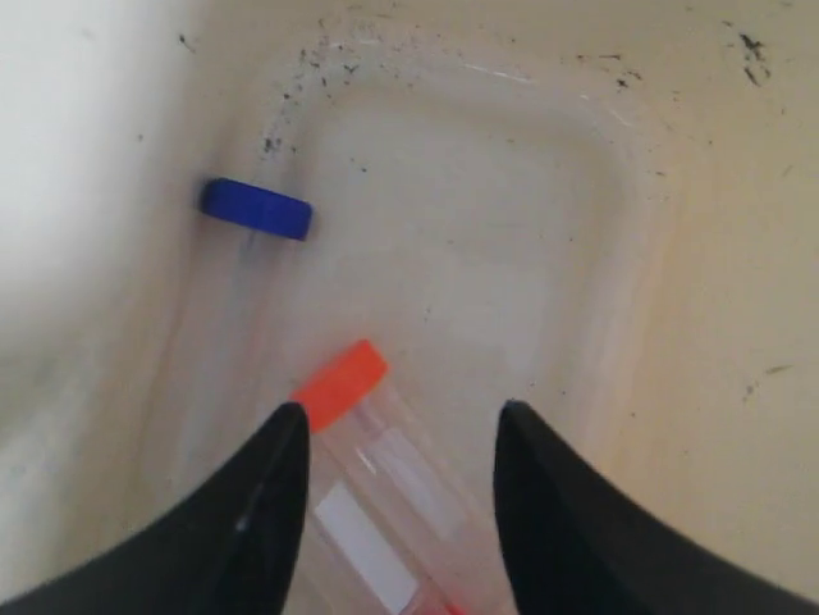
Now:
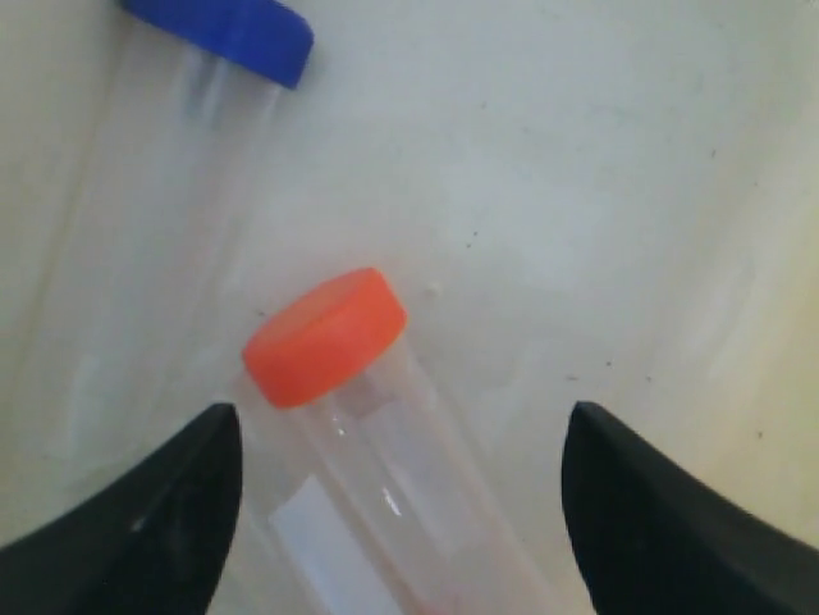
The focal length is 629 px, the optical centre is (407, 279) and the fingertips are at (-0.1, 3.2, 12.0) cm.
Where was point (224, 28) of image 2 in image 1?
[258, 214]
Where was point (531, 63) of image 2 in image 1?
[451, 203]
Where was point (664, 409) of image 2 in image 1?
[573, 408]
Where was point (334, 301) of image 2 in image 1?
[338, 357]
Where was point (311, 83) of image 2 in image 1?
[315, 236]
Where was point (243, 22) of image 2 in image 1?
[268, 209]
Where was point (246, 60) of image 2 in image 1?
[271, 229]
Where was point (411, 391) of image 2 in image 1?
[396, 414]
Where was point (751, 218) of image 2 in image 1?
[607, 274]
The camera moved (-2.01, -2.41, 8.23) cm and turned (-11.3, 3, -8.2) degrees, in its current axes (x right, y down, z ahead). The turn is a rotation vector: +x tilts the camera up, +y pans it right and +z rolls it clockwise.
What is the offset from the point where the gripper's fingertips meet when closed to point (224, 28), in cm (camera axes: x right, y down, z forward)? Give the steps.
Same point in image 1: (258, 214)
Lens distortion: small, but the point shifts too little to triangulate reliably
Depth by eye ≈ 11.5 cm
Right of the camera = (x - centre x) * depth / focal length = (224 - 407) * 11.5 / 629 = -3.3 cm
Down from the camera = (y - centre y) * depth / focal length = (28 - 279) * 11.5 / 629 = -4.6 cm
Offset = (right, down, depth) - fingertips = (-3.3, -4.6, 11.5) - (-0.1, 3.2, 12.0) = (-3.2, -7.8, -0.5) cm
Between the fingers? no
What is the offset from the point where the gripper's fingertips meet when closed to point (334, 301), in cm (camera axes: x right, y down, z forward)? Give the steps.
Same point in image 1: (338, 357)
Lens distortion: small
With the camera's turn undone = (338, 357) rotated by (11.3, -3, 8.2) degrees = (303, 220)
Disparity in y = 220 - 301 = -81 px
Pixels from centre = 220 - 279 = -59 px
Depth = (focal length * move down - pixels from centre * move ahead) / disparity = (629 * (-2.41) - (-59) * 8.23) / (-81) = (-1515.89 - (-485.57)) / (-81) = -1030.32 / (-81) = 12.7 cm
Right of the camera = (x - centre x) * depth / focal length = (334 - 407) * 12.7 / 629 = -1.5 cm
Down from the camera = (y - centre y) * depth / focal length = (301 - 279) * 12.7 / 629 = 0.4 cm
Offset = (right, down, depth) - fingertips = (-1.5, 0.4, 12.7) - (-0.1, 3.2, 12.0) = (-1.4, -2.8, 0.7) cm
Between the fingers? no
